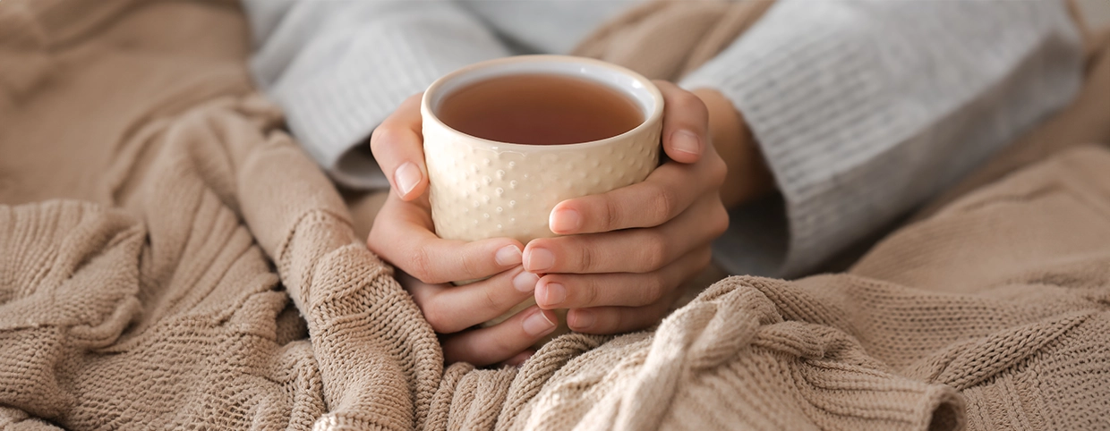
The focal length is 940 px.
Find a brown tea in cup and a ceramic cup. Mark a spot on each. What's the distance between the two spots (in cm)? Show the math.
Brown tea in cup: pixel (539, 111), depth: about 38.5 cm
Ceramic cup: pixel (523, 168), depth: about 32.1 cm
Gap in the image plane: about 2.7 cm
Depth gap = 38.5 - 32.1 = 6.4 cm
Distance = sqrt(gap in the image plane^2 + depth gap^2) = sqrt(2.7^2 + 6.4^2) = 6.9 cm
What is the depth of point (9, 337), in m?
0.34
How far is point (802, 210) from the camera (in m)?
0.49
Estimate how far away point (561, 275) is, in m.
0.35
